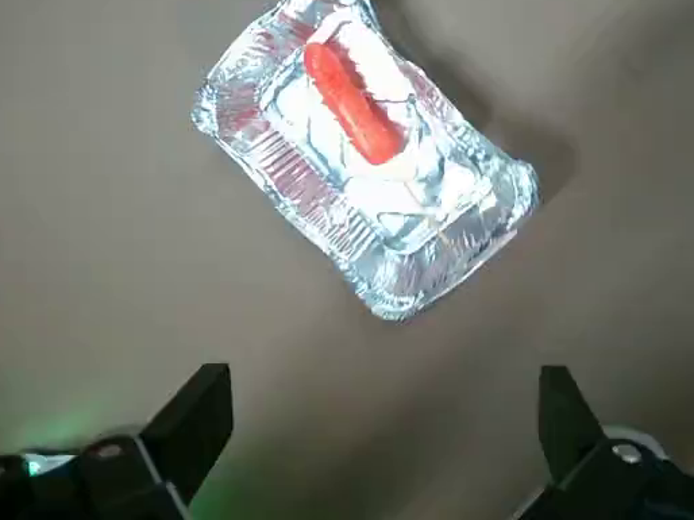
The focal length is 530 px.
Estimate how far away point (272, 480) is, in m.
0.53
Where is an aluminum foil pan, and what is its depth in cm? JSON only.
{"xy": [367, 197], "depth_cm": 41.1}
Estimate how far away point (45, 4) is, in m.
0.41
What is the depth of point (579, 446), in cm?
10.5
